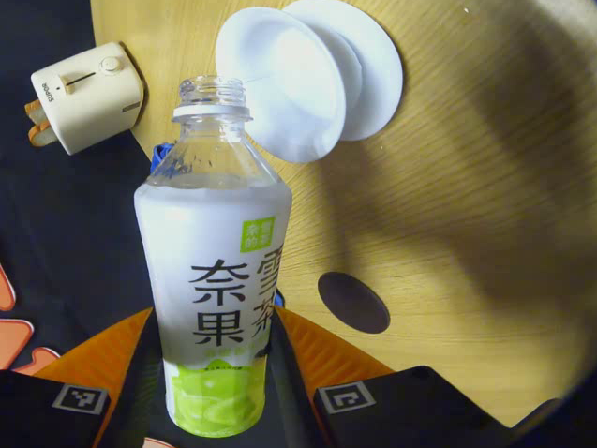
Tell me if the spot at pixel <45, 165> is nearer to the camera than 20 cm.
no

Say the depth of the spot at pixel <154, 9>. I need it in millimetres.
Maybe 190 mm.

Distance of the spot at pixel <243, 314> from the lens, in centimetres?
10.2 cm, roughly.

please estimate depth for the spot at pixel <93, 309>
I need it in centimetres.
I'd say 38.7 cm.

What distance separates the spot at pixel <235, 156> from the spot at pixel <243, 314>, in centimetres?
Roughly 6.2 cm.

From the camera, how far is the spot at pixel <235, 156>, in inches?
Roughly 3.6 in.

